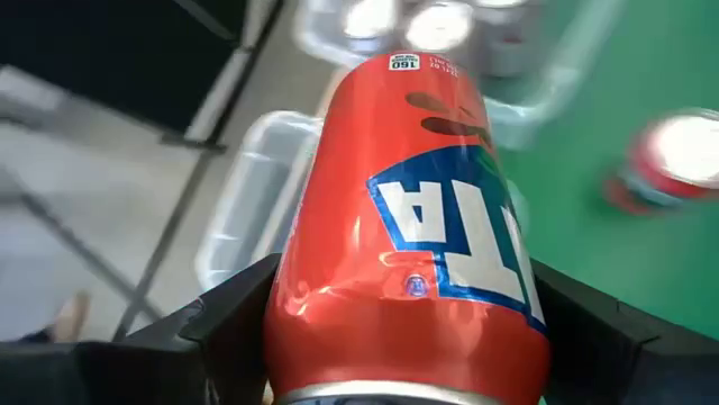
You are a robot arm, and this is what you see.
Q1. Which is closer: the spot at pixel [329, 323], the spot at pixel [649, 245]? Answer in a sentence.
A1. Pretty sure it's the spot at pixel [329, 323].

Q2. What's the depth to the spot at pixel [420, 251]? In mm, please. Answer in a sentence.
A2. It's roughly 69 mm from the lens.

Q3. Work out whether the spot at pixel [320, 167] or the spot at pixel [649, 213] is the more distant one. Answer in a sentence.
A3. The spot at pixel [649, 213] is the more distant one.

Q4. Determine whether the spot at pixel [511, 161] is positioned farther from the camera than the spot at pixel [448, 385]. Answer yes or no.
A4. yes

